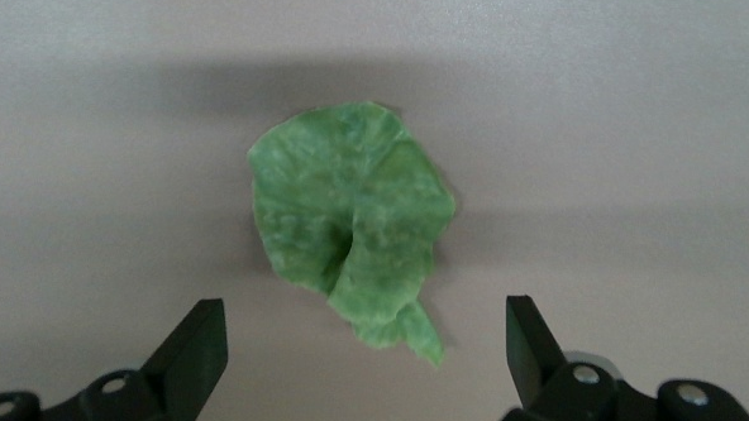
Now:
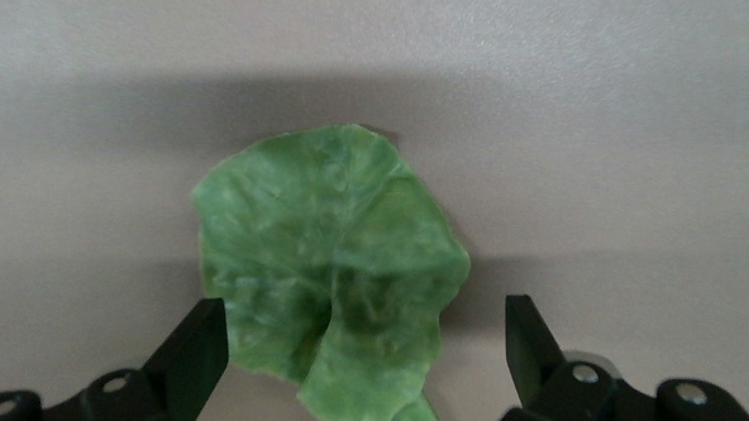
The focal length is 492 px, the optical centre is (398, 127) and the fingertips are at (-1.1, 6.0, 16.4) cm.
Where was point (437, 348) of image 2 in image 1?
[429, 266]
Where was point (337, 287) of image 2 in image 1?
[356, 220]
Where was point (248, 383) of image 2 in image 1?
[291, 294]
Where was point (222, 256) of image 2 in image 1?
[270, 199]
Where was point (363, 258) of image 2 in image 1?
[375, 199]
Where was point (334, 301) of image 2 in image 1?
[355, 230]
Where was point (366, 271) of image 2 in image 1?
[378, 208]
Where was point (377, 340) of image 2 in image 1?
[386, 258]
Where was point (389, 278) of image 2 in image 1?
[394, 214]
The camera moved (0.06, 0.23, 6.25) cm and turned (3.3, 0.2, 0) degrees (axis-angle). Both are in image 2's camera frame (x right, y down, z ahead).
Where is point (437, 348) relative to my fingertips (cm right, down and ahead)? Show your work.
In image 1: (429, 266)
Lens distortion: small
Without the rotation = (429, 266) rotated by (-3.3, -0.2, 0) degrees = (428, 297)
Parallax in y = 297 - 348 = -51 px
Pixels from centre = 297 - 127 = 170 px
Depth = (focal length × move down - pixels from centre × move ahead) / parallax = (492 × 0.23 - 170 × 6.25) / (-51) = (113.16 - 1062.5) / (-51) = -949.34 / (-51) = 18.6 cm
Right of the camera = (x - centre x) × depth / focal length = (437 - 398) × 18.6 / 492 = 1.5 cm
Down from the camera = (y - centre y) × depth / focal length = (348 - 127) × 18.6 / 492 = 8.4 cm
From the fingertips = (right, down, depth) - fingertips = (1.5, 8.4, 18.6) - (-1.1, 6.0, 16.4) = (2.6, 2.4, 2.2) cm
If I closed now, would that point be between the fingertips? no
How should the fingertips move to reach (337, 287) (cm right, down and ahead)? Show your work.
In image 1: (356, 220)
Lens distortion: small
Without the rotation = (356, 220) rotated by (-3.3, -0.2, 0) degrees = (354, 250)
Parallax in y = 250 - 287 = -37 px
Pixels from centre = 250 - 127 = 123 px
Depth = (focal length × move down - pixels from centre × move ahead) / parallax = (492 × 0.23 - 123 × 6.25) / (-37) = (113.16 - 768.75) / (-37) = -655.59 / (-37) = 17.7 cm
Right of the camera = (x - centre x) × depth / focal length = (337 - 398) × 17.7 / 492 = -2.2 cm
Down from the camera = (y - centre y) × depth / focal length = (287 - 127) × 17.7 / 492 = 5.8 cm
From the fingertips = (right, down, depth) - fingertips = (-2.2, 5.8, 17.7) - (-1.1, 6.0, 16.4) = (-1.1, -0.2, 1.3) cm
If I closed now, would that point be between the fingertips? maybe
